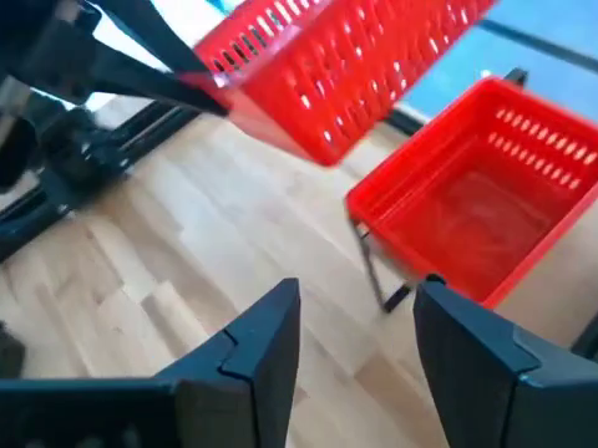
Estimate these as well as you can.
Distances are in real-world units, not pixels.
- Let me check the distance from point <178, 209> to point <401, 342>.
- Approx. 352 mm.
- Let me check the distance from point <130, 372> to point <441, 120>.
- Approx. 425 mm.
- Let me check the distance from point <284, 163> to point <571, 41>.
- Approx. 1803 mm.
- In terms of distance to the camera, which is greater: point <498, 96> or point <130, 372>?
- Point <130, 372>.
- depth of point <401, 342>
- Approx. 416 mm.
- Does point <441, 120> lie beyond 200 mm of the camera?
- Yep.
